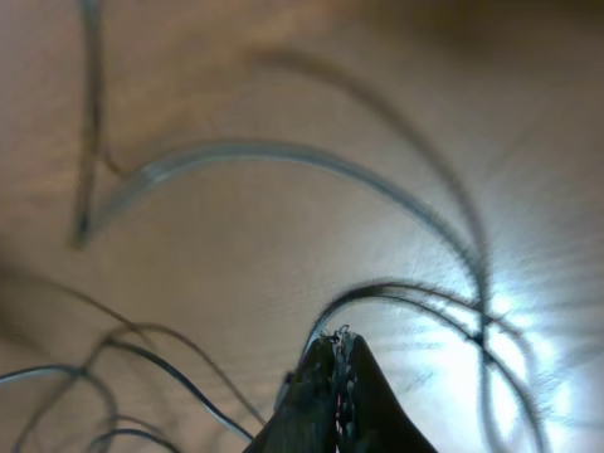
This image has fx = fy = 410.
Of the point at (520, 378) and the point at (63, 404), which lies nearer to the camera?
the point at (520, 378)
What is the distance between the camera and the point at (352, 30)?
approx. 188 mm
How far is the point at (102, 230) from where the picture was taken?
approx. 293 mm
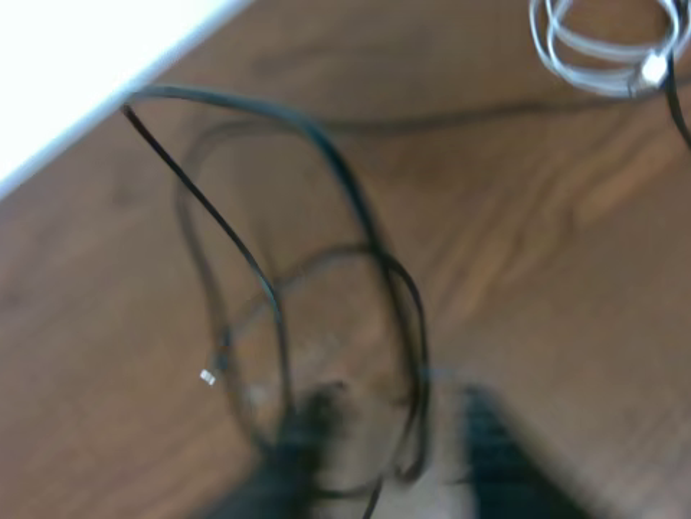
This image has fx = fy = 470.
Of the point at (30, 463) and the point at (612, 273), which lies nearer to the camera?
the point at (612, 273)
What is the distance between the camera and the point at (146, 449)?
approx. 368 mm
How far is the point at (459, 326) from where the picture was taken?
approx. 320 mm
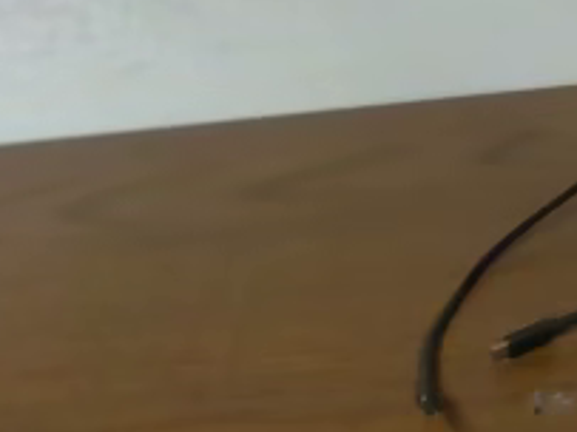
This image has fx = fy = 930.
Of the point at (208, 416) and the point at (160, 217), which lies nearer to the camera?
the point at (208, 416)
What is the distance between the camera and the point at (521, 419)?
approx. 340 mm
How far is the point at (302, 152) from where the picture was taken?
approx. 581 mm
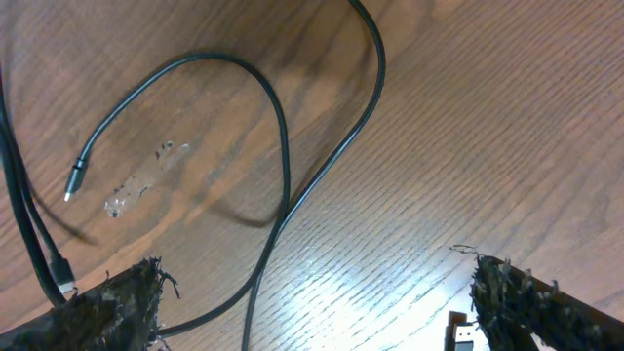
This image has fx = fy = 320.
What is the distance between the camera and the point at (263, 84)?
approx. 215 mm
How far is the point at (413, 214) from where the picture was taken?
approx. 219 mm
